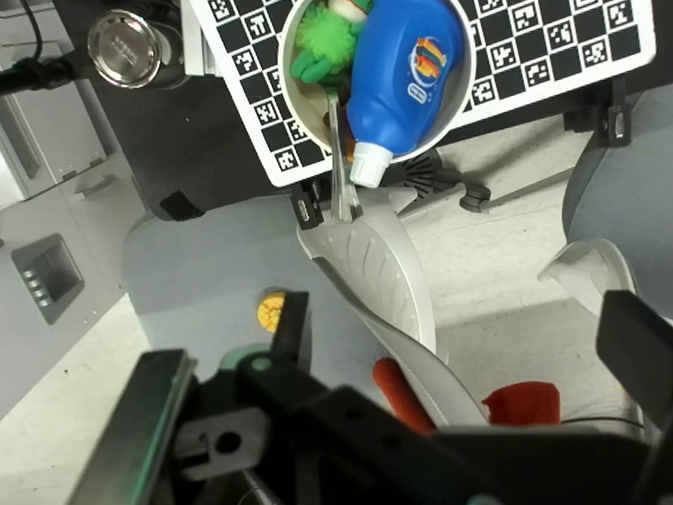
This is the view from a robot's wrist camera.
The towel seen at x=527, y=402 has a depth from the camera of 558 millimetres.
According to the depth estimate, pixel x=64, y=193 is 1017 millimetres from the camera.
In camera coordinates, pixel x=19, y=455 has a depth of 1839 millimetres.
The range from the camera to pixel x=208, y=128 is 576 millimetres.
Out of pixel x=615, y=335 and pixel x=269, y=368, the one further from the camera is pixel x=615, y=335.
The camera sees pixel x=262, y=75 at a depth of 464 millimetres.
